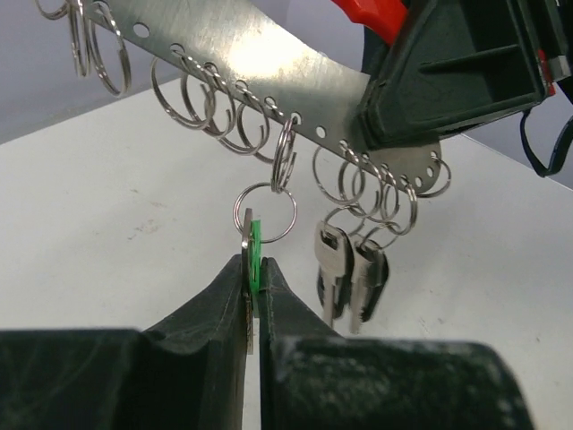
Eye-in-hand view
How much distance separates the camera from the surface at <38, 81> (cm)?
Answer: 47.3 centimetres
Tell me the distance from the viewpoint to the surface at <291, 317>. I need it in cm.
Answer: 8.6 centimetres
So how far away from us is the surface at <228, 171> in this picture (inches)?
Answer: 18.9 inches
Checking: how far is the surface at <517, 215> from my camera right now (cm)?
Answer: 54.6 centimetres
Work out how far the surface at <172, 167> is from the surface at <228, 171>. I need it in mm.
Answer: 69 millimetres
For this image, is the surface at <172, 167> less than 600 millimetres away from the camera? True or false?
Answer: true
